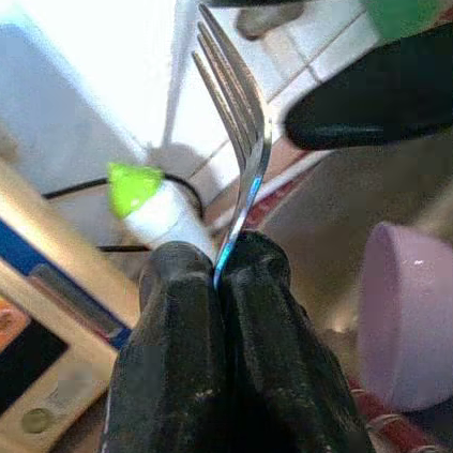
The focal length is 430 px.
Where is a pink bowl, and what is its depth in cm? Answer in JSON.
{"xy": [424, 319], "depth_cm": 26.5}
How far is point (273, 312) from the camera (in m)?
0.07
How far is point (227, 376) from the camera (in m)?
0.07
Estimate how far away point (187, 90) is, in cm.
41.8
